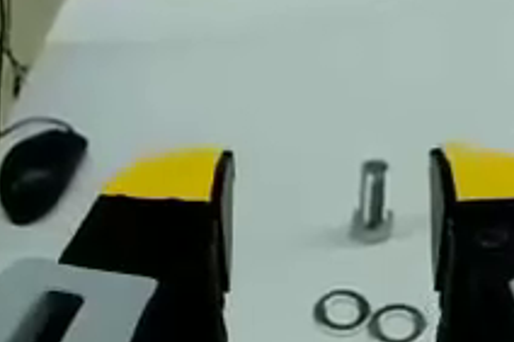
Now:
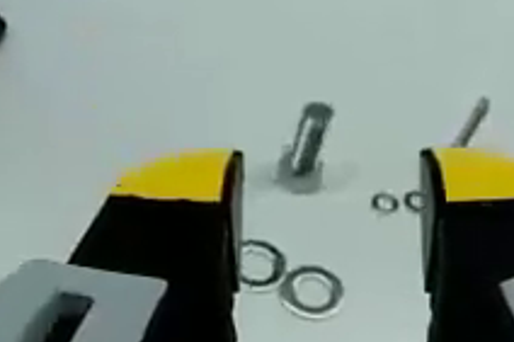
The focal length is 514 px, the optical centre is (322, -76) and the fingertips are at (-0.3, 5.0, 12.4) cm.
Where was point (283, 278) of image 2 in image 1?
[369, 318]
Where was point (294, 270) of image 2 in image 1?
[378, 310]
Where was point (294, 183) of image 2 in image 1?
[367, 235]
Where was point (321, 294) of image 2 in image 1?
[405, 328]
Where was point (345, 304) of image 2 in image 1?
[426, 333]
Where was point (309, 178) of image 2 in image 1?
[379, 229]
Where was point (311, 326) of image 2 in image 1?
out of view
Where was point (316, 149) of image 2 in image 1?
[381, 201]
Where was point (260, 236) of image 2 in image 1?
[342, 285]
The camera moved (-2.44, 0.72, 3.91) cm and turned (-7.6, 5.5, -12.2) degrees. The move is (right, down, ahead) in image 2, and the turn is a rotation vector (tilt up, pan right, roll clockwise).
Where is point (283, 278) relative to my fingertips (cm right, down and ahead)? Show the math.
In image 1: (369, 318)
Lens distortion: too large to triangulate
Depth by eye ≈ 24.7 cm
Right of the camera ≈ -2.3 cm
Down from the camera ≈ 20.6 cm
From the fingertips = (right, down, depth) − fingertips = (-2.3, 20.6, 24.7) − (-0.3, 5.0, 12.4) = (-2.0, 15.6, 12.3) cm
Between the fingers? no
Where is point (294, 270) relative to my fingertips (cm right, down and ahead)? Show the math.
In image 1: (378, 310)
Lens distortion: too large to triangulate
Depth by eye ≈ 25.4 cm
Right of the camera ≈ -1.7 cm
Down from the camera ≈ 20.5 cm
From the fingertips = (right, down, depth) − fingertips = (-1.7, 20.5, 25.4) − (-0.3, 5.0, 12.4) = (-1.4, 15.5, 13.0) cm
Between the fingers? no
